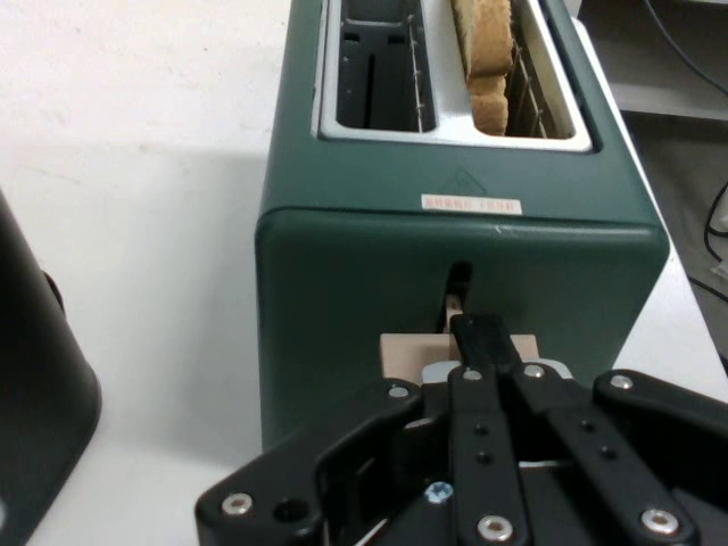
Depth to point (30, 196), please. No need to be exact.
It's 439 mm away.
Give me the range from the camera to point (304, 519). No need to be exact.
It's about 106 mm away.
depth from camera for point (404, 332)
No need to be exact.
Looks like 234 mm.
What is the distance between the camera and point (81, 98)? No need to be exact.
About 519 mm.
